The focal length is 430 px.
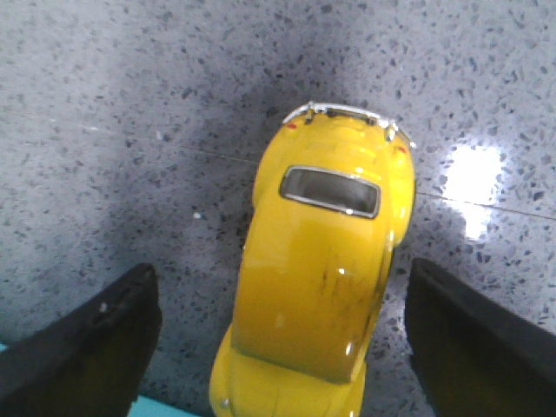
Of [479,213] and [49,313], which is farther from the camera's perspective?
[49,313]

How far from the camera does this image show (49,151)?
15.6cm

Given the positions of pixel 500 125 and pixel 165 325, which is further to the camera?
pixel 165 325

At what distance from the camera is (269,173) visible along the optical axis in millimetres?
119

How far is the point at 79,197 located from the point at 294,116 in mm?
85

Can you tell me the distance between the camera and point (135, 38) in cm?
14.6

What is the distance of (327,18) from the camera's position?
0.134 m

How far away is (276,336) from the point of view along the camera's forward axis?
10.8 cm

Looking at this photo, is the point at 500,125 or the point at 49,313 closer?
the point at 500,125

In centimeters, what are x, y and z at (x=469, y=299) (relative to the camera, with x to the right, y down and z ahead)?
(4.0, 2.3, 9.0)

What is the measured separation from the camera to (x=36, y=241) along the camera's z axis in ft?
0.530

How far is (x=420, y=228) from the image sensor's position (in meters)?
0.137

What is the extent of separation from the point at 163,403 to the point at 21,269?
0.074m

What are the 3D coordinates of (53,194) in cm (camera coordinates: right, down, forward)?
(-8.2, 0.1, 15.8)

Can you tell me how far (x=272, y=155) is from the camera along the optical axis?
0.122 meters

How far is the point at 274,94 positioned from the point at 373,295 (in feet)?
0.233

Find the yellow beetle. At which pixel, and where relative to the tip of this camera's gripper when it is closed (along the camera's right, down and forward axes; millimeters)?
(316, 270), offset (10, -14, -13)

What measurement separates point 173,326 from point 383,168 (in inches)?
3.76
